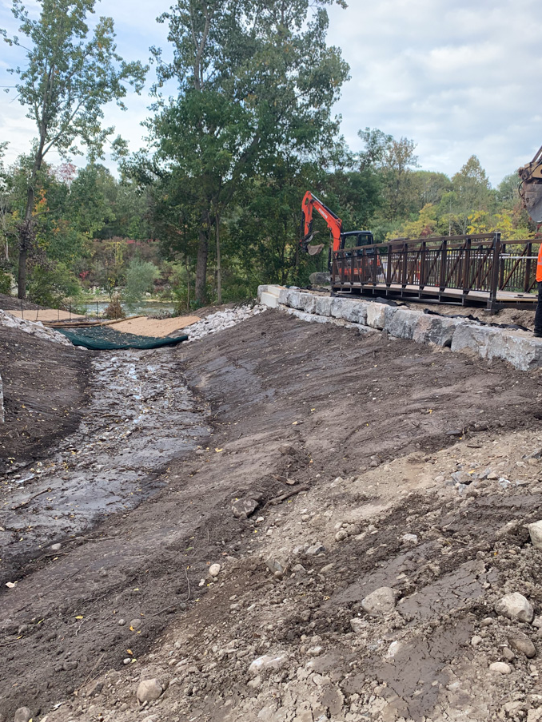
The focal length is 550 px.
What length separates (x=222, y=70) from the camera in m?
28.8

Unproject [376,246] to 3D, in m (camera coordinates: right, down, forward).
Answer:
(2.64, -2.89, 13.78)

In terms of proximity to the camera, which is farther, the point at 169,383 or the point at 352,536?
the point at 169,383

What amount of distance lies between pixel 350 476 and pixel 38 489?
12.3 feet

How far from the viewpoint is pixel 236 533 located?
184 inches

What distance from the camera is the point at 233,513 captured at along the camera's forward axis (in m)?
5.02

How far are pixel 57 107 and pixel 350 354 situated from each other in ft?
89.9

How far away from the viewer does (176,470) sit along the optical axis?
23.4 ft

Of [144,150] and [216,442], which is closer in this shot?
[216,442]

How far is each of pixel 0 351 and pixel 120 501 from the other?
743 cm

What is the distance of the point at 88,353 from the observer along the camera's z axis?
51.9ft

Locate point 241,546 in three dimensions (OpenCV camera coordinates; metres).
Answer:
(-0.24, 1.49, 4.44)

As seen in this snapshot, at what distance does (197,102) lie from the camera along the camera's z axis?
24.6 metres

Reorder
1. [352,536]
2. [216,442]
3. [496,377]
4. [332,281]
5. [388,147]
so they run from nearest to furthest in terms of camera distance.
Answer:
[352,536]
[496,377]
[216,442]
[332,281]
[388,147]

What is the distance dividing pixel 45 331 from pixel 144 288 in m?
22.8

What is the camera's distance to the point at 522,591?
9.06 ft

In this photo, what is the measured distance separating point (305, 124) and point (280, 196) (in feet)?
14.4

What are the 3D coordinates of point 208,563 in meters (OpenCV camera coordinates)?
(-0.48, 1.55, 4.22)

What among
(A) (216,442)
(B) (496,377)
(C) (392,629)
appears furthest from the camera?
(A) (216,442)

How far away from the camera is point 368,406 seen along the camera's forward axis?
723 centimetres

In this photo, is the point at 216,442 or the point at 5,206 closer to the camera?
the point at 216,442

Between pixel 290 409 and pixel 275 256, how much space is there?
22100 mm

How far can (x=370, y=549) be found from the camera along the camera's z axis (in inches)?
144
